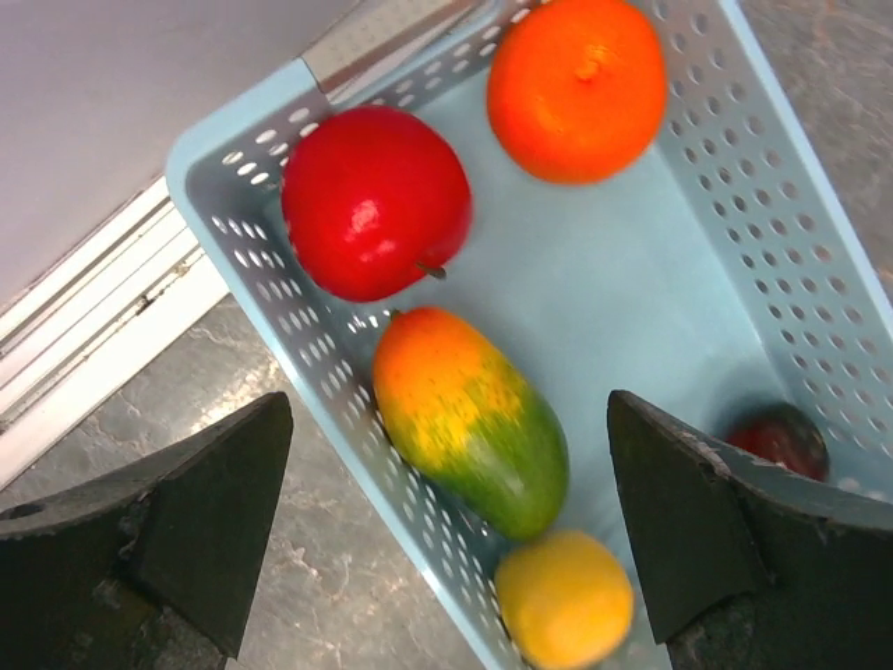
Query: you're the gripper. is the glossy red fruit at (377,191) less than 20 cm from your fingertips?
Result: Yes
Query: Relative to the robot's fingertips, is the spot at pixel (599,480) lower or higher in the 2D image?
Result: Lower
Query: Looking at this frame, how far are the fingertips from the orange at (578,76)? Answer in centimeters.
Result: Roughly 14.3 cm
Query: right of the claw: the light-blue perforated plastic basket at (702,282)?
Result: Yes
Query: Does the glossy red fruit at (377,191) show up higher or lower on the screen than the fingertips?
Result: Higher
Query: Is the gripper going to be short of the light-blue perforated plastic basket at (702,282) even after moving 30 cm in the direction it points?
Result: No
